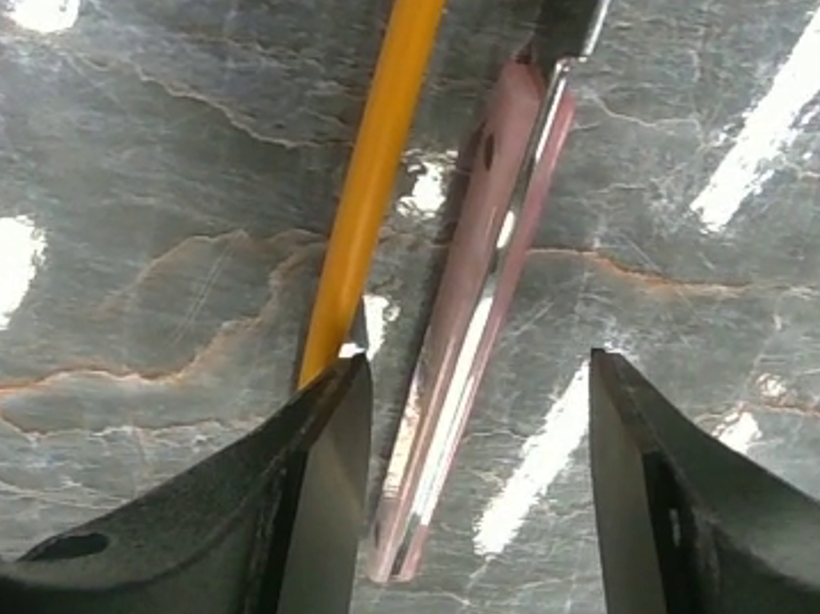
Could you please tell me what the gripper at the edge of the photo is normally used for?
Grasping and holding objects
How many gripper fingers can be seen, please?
Two
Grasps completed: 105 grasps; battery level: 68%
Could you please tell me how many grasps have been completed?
105 grasps
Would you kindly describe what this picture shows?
An orange stick and a translucent pink object with a shiny metal strip lie on a glossy grey, veined surface, with the dark fingers of a gripper in the foreground.
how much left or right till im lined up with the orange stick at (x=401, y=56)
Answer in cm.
0.9 to the left
